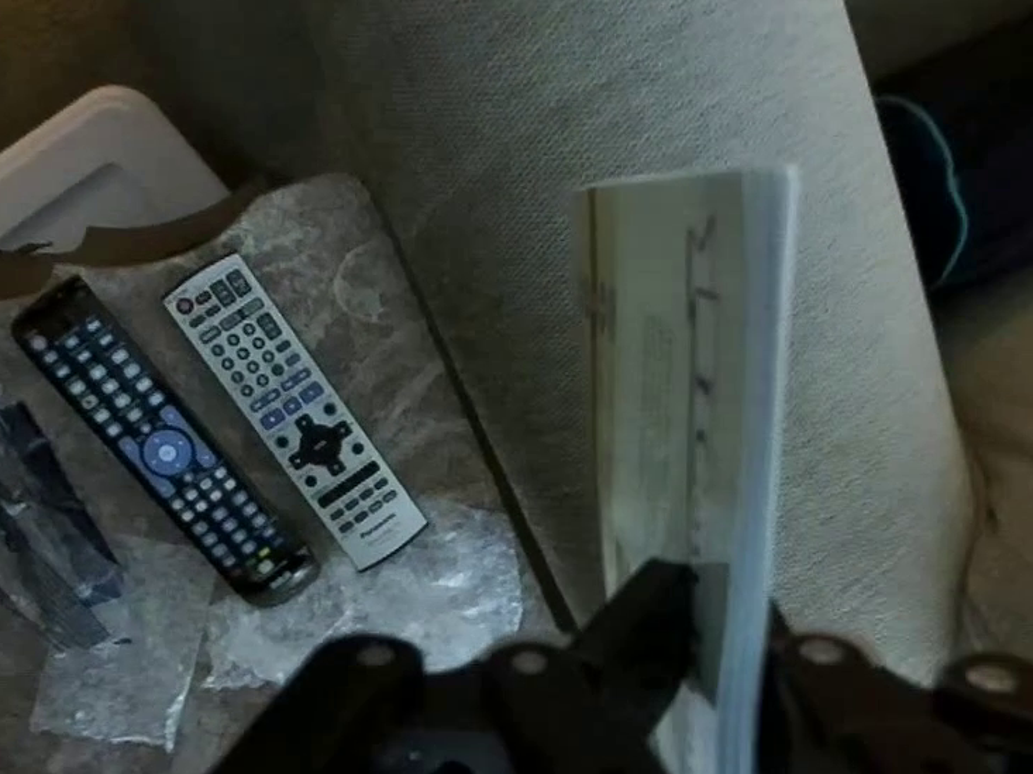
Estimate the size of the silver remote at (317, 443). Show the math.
Physical size: about 18.9 cm
Opposite edges: (197, 274), (393, 551)
Size in pixels = sqrt((393 - 197)^2 + (551 - 274)^2) = 339 px
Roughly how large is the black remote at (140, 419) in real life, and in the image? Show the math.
Physical size: about 21.0 cm
Opposite edges: (39, 298), (289, 596)
Size in pixels = sqrt((289 - 39)^2 + (596 - 298)^2) = 389 px
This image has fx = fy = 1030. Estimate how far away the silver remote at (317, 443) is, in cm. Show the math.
Depth = focal length * physical size / size in pixels = 1030 * 18.9 / 339 = 57.4 cm
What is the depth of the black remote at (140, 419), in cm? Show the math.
Depth = focal length * physical size / size in pixels = 1030 * 21.0 / 389 = 55.6 cm
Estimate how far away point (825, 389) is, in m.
0.524
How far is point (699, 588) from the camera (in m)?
0.148
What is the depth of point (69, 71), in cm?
102.4
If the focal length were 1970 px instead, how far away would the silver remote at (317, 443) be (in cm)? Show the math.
Depth = focal length * physical size / size in pixels = 1970 * 18.9 / 339 = 109.8 cm
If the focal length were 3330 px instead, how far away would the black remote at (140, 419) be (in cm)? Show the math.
Depth = focal length * physical size / size in pixels = 3330 * 21.0 / 389 = 179.8 cm
